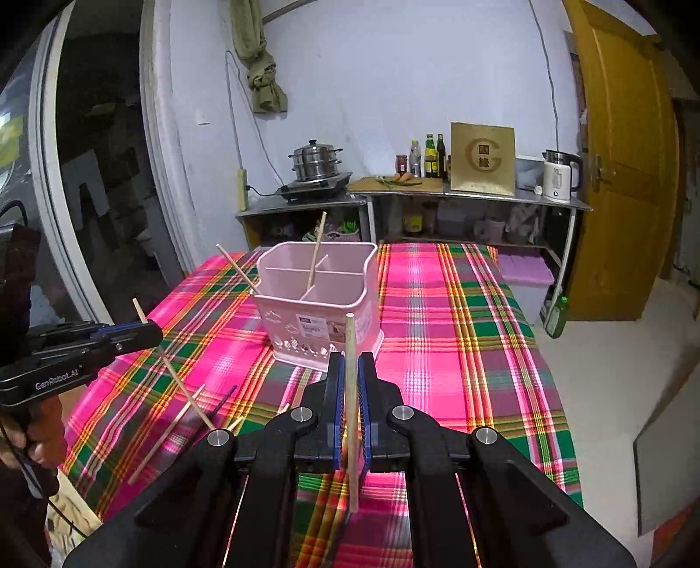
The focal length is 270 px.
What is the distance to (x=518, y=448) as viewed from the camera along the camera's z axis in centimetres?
20.1

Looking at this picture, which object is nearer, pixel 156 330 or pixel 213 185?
pixel 156 330

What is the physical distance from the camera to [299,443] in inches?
2.69

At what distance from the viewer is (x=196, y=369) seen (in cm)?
36.2

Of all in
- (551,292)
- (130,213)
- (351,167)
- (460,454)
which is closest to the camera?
(460,454)

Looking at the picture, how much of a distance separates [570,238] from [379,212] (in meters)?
0.995

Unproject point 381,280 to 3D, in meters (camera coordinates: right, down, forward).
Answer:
(0.065, -0.026, 0.523)

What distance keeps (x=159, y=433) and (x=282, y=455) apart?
0.341m

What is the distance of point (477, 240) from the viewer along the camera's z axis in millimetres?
1378

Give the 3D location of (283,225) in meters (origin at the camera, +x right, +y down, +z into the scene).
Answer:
(-0.372, -0.392, 1.486)

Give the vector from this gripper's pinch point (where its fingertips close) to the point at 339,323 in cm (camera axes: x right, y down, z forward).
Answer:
(-1.0, -0.5, 15.8)

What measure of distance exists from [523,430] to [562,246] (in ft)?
4.458

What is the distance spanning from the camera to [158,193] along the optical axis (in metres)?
1.085

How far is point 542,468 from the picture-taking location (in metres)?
0.172

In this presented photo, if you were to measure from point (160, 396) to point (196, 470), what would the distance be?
376 millimetres

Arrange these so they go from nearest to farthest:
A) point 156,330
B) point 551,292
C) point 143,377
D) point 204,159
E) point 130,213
point 156,330
point 143,377
point 204,159
point 551,292
point 130,213

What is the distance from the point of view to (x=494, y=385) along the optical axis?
27.6 centimetres

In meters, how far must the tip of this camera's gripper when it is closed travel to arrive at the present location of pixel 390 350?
0.241

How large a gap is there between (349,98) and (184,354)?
5.186 ft

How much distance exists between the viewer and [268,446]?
63 mm

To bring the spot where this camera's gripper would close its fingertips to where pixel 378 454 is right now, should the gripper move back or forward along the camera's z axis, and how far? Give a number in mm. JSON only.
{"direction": "back", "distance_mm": 64}

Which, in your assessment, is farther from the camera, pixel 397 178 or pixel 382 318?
pixel 397 178

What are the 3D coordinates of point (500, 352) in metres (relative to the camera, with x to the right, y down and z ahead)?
(0.204, 0.080, 0.316)

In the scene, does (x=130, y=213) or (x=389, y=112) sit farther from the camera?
(x=130, y=213)

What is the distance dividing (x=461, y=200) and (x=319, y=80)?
3.707 feet

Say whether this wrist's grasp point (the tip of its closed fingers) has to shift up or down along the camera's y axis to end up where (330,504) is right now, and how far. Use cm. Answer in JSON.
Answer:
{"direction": "down", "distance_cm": 16.0}

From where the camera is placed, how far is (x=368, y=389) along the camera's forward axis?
90mm
